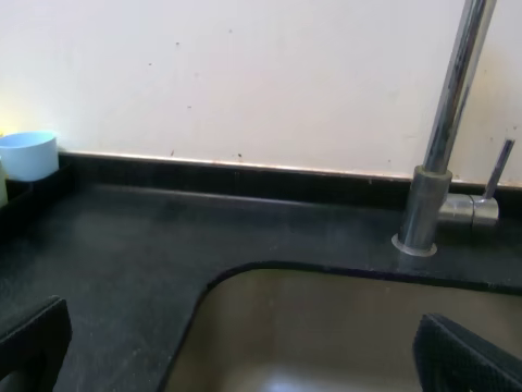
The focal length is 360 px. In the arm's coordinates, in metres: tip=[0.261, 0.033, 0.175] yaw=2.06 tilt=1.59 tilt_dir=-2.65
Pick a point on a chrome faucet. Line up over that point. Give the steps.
Chrome faucet: pixel (445, 130)
Going straight down, the gripper lands: below the picture
Error right in the picture ≈ 0.195 m
Error up in the picture ≈ 0.270 m
Picture right, in the arm's axes = (cos(yaw), sin(yaw)) = (cos(2.06), sin(2.06)) = (-0.470, 0.883)
Picture up, in the arm's axes = (-sin(yaw), cos(yaw)) = (-0.883, -0.470)
Move = error right · picture right + error up · picture up = 0.195 · (-0.470, 0.883) + 0.270 · (-0.883, -0.470) = (-0.330, 0.045) m
Goal = tip + move = (0.261, 0.033) + (-0.330, 0.045) = (-0.069, 0.078) m
Length of the move = √((-0.330)² + 0.045²) = 0.333 m
Lined up to begin with (within 0.02 m)? 0.333 ≥ 0.02, so no
